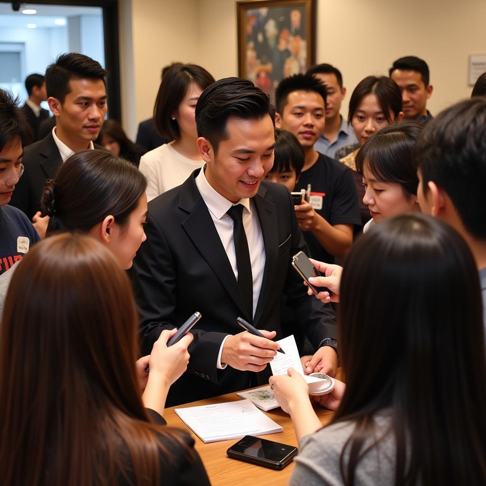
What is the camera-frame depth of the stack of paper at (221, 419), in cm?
189.6
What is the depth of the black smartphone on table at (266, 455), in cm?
169.4
